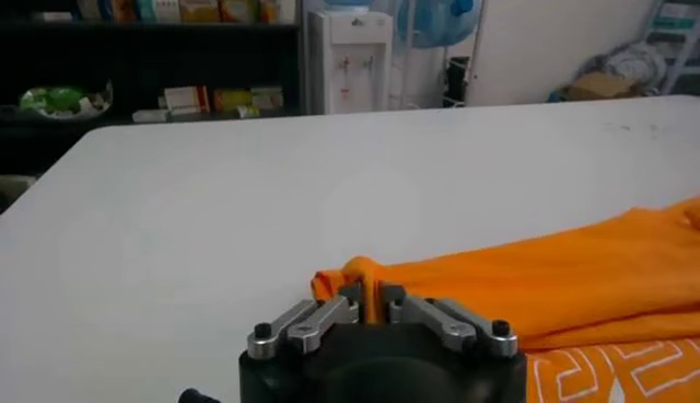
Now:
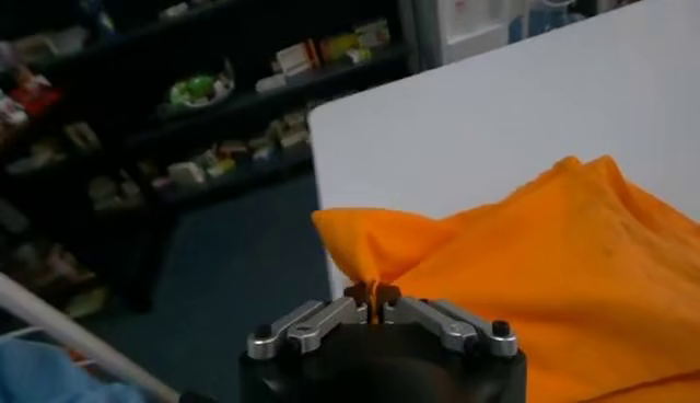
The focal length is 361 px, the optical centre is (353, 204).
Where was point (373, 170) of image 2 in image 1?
[94, 191]
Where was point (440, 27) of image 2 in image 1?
[324, 106]
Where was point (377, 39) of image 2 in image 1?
[271, 103]
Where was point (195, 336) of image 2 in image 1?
out of view
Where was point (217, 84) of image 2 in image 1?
[83, 101]
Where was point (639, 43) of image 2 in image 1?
[398, 137]
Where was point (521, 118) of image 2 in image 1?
[264, 173]
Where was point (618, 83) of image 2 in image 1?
[359, 161]
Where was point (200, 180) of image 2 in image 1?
hidden
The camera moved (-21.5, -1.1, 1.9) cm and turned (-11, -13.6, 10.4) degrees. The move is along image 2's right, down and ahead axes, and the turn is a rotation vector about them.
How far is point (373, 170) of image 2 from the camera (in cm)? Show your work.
Same point in image 1: (94, 191)
Lens distortion: small
With the camera's turn undone = (94, 191) rotated by (11, 13.6, -10.4) degrees = (200, 161)
Shift in x = 200 − 373 = -173 px
Pixels from centre = 200 − 353 = -153 px
Depth = (focal length × move right − pixels from centre × move ahead) ÷ shift = (361 × (-21.5) − (-153) × 1.9) ÷ (-173) = (-7761.5 − (-290.7)) ÷ (-173) = -7470.8 ÷ (-173) = 43.2 cm
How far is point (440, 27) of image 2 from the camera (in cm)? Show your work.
Same point in image 1: (324, 106)
Lens distortion: small
With the camera's turn undone = (324, 106) rotated by (11, 13.6, -10.4) degrees = (386, 26)
Shift in x = 386 − 440 = -54 px
Pixels from centre = 386 − 353 = 33 px
Depth = (focal length × move right − pixels from centre × move ahead) ÷ shift = (361 × (-21.5) − 33 × 1.9) ÷ (-54) = (-7761.5 − 62.7) ÷ (-54) = -7824.2 ÷ (-54) = 144.9 cm
